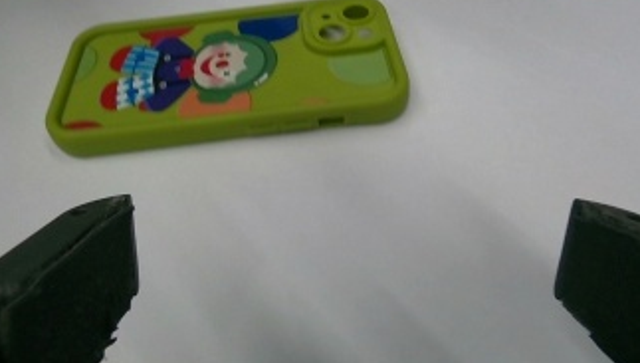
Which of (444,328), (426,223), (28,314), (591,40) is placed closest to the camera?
(28,314)

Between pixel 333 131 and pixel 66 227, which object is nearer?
pixel 66 227

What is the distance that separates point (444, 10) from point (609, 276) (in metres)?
0.18

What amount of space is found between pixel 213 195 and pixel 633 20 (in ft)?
0.70

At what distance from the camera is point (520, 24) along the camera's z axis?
0.697ft

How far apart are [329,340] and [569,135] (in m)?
0.12

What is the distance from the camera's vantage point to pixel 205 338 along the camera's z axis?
0.439 feet

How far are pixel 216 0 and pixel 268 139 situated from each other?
0.11 meters

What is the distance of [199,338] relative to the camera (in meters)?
0.13

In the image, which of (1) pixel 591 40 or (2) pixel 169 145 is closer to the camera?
(2) pixel 169 145

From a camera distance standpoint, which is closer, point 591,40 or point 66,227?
point 66,227

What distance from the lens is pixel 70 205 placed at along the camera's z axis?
165 millimetres

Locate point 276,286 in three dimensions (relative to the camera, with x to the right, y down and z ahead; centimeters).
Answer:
(-1.4, 3.5, 14.2)

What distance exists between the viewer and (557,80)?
189mm

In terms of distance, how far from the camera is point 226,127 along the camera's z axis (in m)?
0.17

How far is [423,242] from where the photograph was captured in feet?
0.49

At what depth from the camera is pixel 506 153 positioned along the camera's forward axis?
0.553ft

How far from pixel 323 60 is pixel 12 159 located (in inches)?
5.57

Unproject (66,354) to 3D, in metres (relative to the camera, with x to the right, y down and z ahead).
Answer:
(-0.039, 0.027, 0.065)

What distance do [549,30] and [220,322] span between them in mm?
197

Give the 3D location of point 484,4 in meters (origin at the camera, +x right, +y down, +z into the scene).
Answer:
(0.084, -0.091, 0.223)

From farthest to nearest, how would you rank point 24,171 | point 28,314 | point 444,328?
point 24,171 → point 444,328 → point 28,314

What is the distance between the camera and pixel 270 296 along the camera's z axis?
0.14 metres
